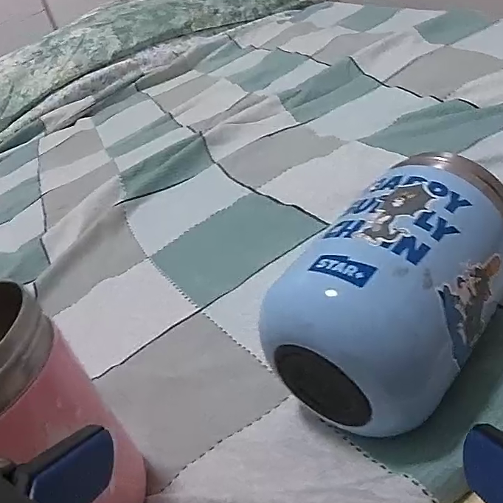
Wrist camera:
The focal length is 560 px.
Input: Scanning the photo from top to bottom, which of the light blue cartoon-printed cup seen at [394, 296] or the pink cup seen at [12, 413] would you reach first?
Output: the light blue cartoon-printed cup
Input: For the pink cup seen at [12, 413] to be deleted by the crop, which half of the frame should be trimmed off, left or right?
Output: left
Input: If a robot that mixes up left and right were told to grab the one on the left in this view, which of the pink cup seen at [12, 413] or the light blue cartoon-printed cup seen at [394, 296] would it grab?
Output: the light blue cartoon-printed cup
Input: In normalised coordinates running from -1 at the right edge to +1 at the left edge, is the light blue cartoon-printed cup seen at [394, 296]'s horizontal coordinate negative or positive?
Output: negative
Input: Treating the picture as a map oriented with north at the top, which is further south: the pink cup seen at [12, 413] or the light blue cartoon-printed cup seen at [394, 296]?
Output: the pink cup
